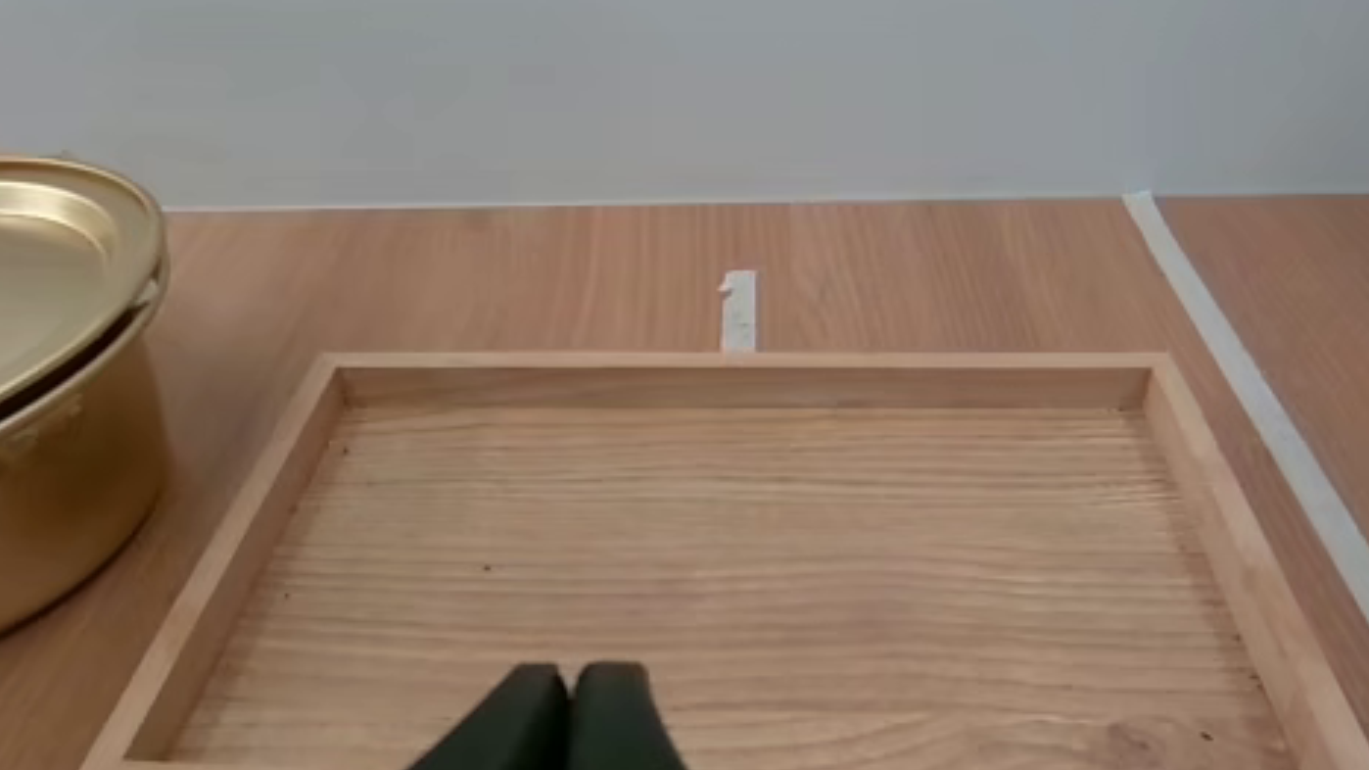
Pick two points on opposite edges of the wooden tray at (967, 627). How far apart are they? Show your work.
Physical size ≈ 26.1 cm
Edge pixels: (175, 606), (1308, 627)
Size in the image = sqrt((1308 - 175)^2 + (627 - 606)^2) = 1133 px
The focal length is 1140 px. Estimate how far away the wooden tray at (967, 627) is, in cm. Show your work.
Distance = focal length * physical size / size in the image = 1140 * 26.1 / 1133 = 26.3 cm
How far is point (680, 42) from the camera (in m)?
0.444
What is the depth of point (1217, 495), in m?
0.288
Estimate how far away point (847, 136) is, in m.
0.465
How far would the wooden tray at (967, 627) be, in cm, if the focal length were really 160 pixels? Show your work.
Distance = focal length * physical size / size in the image = 160 * 26.1 / 1133 = 3.7 cm
